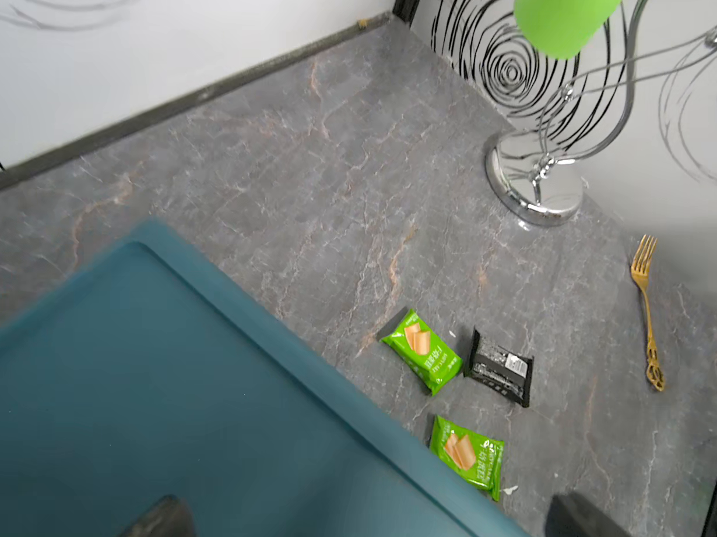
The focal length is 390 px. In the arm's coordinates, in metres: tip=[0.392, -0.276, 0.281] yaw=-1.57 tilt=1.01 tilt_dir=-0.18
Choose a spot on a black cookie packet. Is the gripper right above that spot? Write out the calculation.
Black cookie packet: at (495, 367)
Going straight down, the gripper lands at: (338, 515)
Gap right in the picture ≈ 0.201 m
Gap up in the picture ≈ 0.131 m
Picture right, in the arm's axes = (cos(yaw), sin(yaw)) = (cos(-1.57), sin(-1.57)) = (0.001, -1.000)
Picture up, in the arm's axes = (-sin(yaw), cos(yaw)) = (1.000, 0.001)
Move = gap right × picture right + gap up × picture up = 0.201 × (0.001, -1.000) + 0.131 × (1.000, 0.001) = (0.131, -0.201) m
New position = tip + move = (0.392, -0.276) + (0.131, -0.201) = (0.523, -0.477) m
Length of the move = √(0.131² + (-0.201)²) = 0.240 m
Lined up (within 0.02 m)? 0.240 ≥ 0.02, so no
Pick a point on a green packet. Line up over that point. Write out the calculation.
Green packet: at (421, 348)
Going straight down, the gripper lands at: (338, 515)
Gap right in the picture ≈ 0.121 m
Gap up in the picture ≈ 0.144 m
Picture right, in the arm's axes = (cos(yaw), sin(yaw)) = (cos(-1.57), sin(-1.57)) = (0.001, -1.000)
Picture up, in the arm's axes = (-sin(yaw), cos(yaw)) = (1.000, 0.001)
Move = gap right × picture right + gap up × picture up = 0.121 × (0.001, -1.000) + 0.144 × (1.000, 0.001) = (0.144, -0.121) m
New position = tip + move = (0.392, -0.276) + (0.144, -0.121) = (0.536, -0.397) m
Length of the move = √(0.144² + (-0.121)²) = 0.188 m
Already lined up (within 0.02 m)? 0.188 ≥ 0.02, so no
